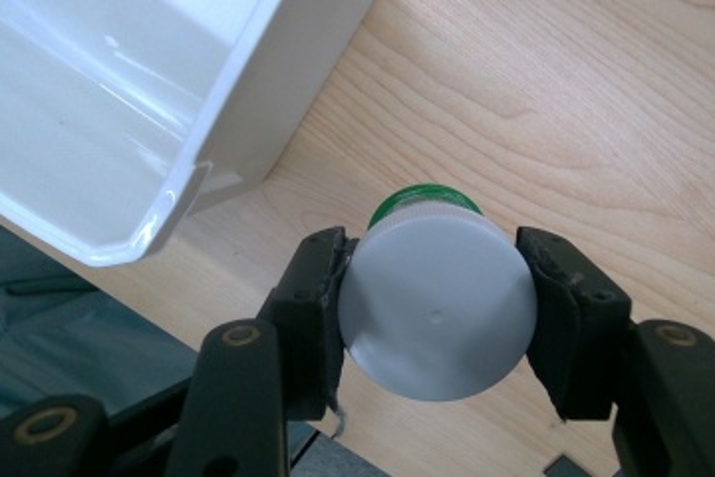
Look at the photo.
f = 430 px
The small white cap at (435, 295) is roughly 4.0 centimeters across.
